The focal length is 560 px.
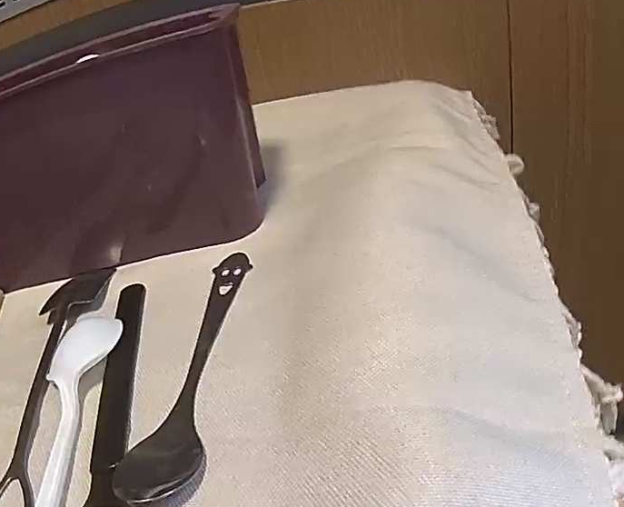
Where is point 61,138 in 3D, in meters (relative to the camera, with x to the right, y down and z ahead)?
(-0.112, -0.058, 0.234)

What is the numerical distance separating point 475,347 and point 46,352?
176 millimetres

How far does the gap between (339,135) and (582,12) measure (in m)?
0.24

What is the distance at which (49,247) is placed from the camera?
265 millimetres

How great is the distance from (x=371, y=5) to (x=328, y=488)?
0.38m

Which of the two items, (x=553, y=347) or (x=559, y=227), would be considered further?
(x=559, y=227)

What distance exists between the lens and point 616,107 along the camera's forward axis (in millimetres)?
427

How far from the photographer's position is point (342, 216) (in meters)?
0.25

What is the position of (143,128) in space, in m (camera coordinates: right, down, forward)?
(-0.072, -0.058, 0.235)

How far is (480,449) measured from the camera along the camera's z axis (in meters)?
0.14

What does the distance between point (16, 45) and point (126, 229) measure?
30.0 centimetres

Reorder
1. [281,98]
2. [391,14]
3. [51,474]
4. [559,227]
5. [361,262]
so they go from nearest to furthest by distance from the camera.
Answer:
[51,474]
[361,262]
[391,14]
[281,98]
[559,227]

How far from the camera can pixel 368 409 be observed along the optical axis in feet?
0.52

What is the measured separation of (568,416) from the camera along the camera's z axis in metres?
0.15

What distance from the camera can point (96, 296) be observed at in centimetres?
24.9

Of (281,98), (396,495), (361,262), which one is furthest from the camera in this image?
(281,98)

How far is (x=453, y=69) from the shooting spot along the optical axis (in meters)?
0.43

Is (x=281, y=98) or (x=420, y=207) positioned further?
(x=281, y=98)

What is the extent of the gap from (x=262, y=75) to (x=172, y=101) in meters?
0.23

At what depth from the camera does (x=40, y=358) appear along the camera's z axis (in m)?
0.22

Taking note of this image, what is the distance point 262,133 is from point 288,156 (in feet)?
0.19

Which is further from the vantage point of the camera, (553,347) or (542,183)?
(542,183)

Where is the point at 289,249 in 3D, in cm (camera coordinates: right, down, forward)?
(-1.0, -0.2, 24.9)
